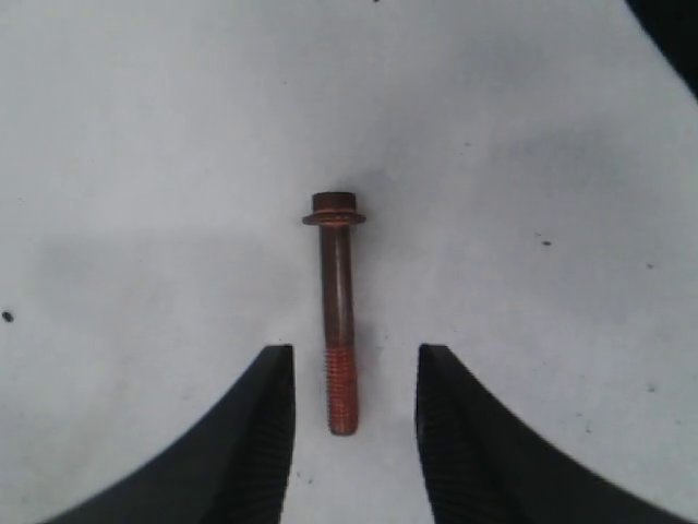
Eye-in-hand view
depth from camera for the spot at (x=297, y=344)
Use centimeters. 17.0 cm.
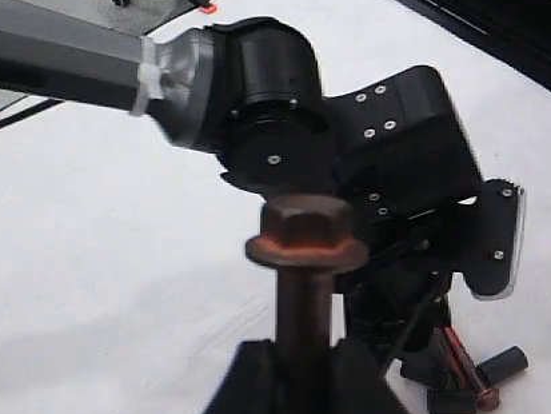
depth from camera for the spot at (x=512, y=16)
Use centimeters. 71.4 cm.
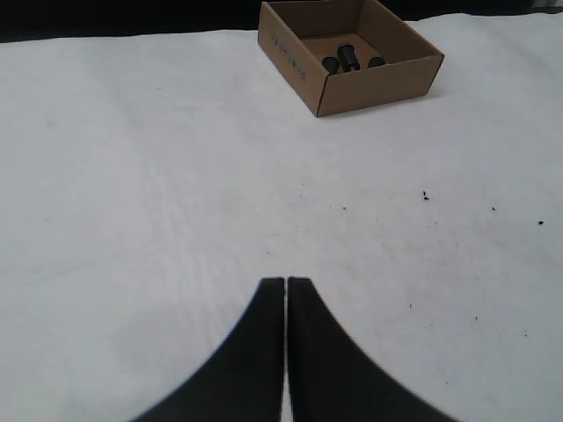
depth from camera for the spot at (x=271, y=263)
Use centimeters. 31.0 cm.
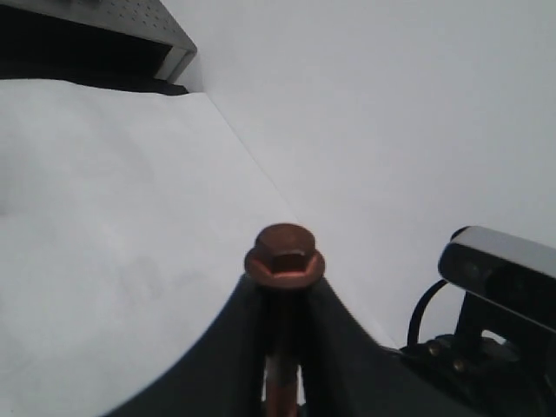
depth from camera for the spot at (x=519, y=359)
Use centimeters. 21.9 cm.
